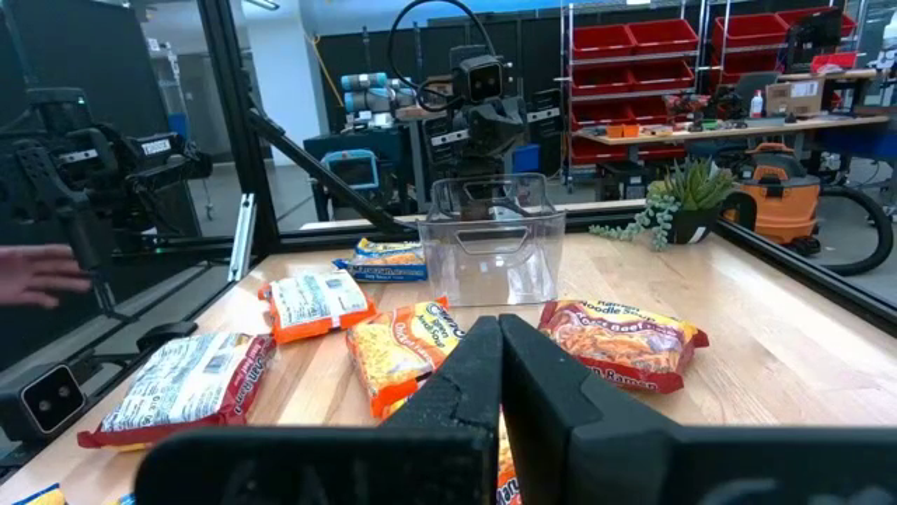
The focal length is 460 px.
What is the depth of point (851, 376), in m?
0.354
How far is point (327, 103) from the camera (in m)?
4.545
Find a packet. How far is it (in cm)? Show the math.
Location: (631, 342)
Edges: (539, 322), (687, 363)
Size in the image = sqrt((687 - 539)^2 + (363 - 322)^2) = 154 px
Actual size ≈ 12.1 cm
Depth = focal length * actual size / size in the image = 460 * 12.1 / 154 = 36.1 cm
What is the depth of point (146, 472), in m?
0.036
